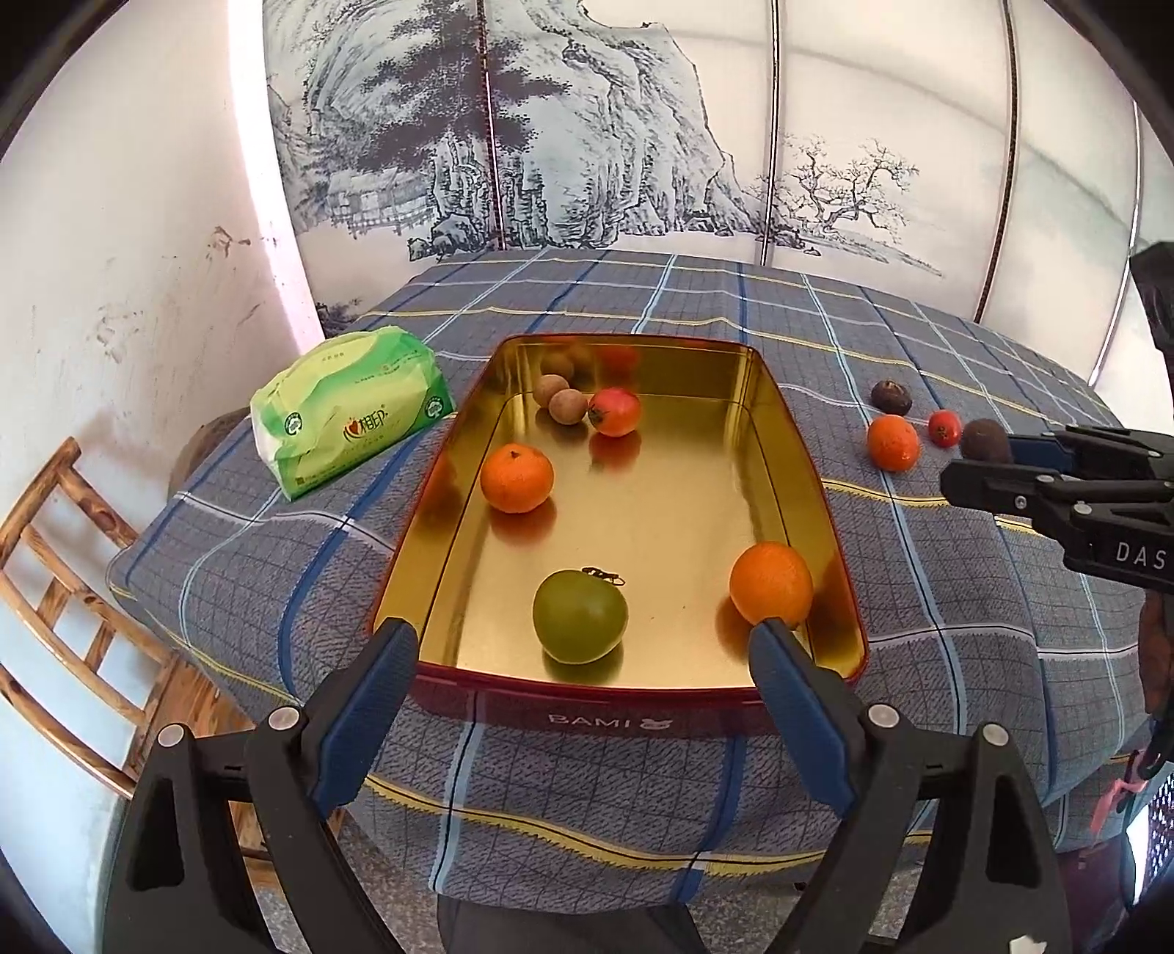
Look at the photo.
width (the red fruit near column 613, row 412): 3 centimetres.
the green packet observed depth: 26 centimetres.
the green fruit near column 580, row 610 z distance from camera: 17 centimetres.
the green fruit near column 580, row 610 width estimate: 4 centimetres.
